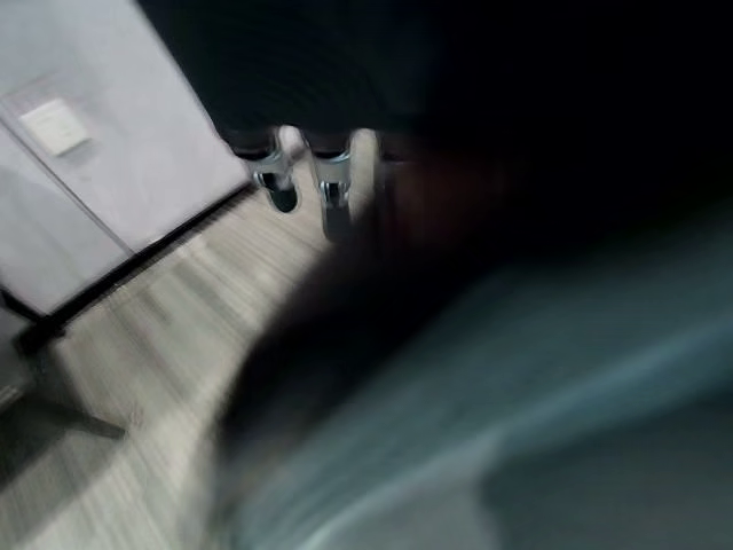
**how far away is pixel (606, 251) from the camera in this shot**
3.0in

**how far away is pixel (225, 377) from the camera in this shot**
25.3in

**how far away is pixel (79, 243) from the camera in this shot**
27.3in

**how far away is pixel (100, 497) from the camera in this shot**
21.5in

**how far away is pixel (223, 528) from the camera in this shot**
6.0in

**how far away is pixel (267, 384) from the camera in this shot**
5.6in

